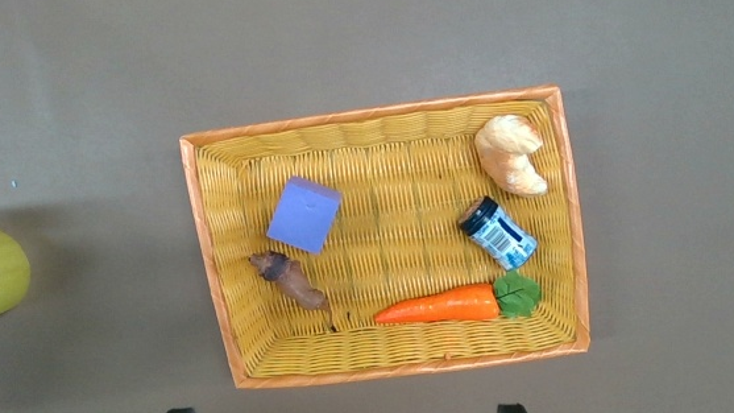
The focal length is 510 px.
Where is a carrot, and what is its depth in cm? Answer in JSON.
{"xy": [439, 302], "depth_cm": 57.9}
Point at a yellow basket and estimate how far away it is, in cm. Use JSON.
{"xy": [210, 252], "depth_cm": 53.3}
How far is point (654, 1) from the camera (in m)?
0.550
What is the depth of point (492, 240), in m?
0.546
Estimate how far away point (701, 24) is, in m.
0.551
